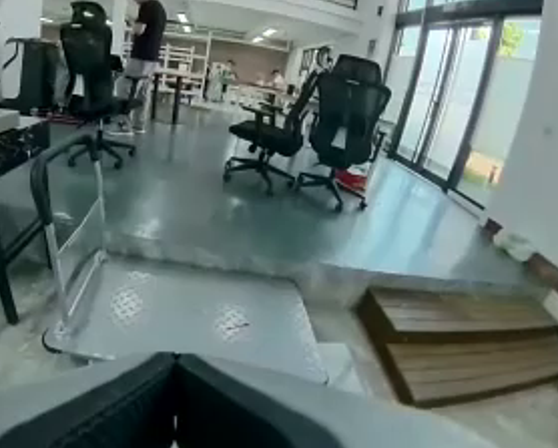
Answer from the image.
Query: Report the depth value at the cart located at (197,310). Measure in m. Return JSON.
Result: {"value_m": 1.273}
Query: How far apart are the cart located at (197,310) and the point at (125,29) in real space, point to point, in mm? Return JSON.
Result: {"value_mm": 6471}
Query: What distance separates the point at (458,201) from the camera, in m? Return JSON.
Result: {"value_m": 4.046}
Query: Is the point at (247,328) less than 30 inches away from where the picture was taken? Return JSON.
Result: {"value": false}
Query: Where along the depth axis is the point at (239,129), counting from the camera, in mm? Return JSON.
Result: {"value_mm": 2350}
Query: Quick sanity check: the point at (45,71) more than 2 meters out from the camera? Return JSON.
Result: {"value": true}
